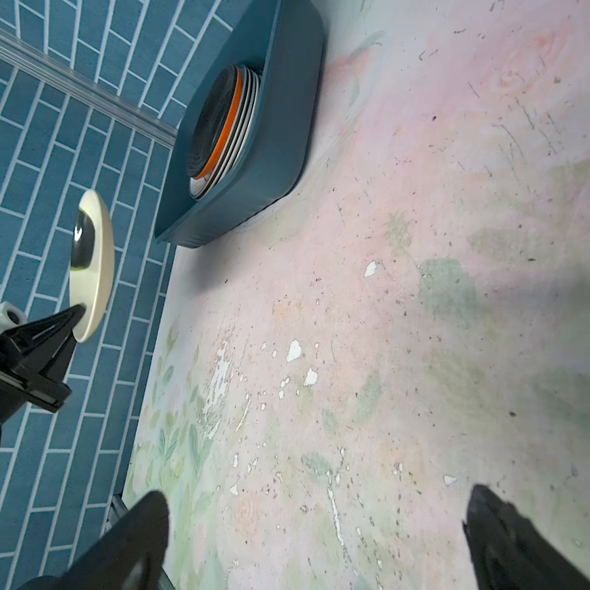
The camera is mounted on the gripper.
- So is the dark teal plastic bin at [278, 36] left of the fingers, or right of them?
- left
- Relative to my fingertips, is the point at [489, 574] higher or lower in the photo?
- lower
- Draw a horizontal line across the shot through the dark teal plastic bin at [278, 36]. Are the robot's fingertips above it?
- no
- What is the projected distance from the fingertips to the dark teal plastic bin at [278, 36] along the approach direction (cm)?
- approx. 33.7 centimetres
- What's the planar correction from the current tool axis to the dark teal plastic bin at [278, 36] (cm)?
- left: 2.6 centimetres / up: 16.4 centimetres
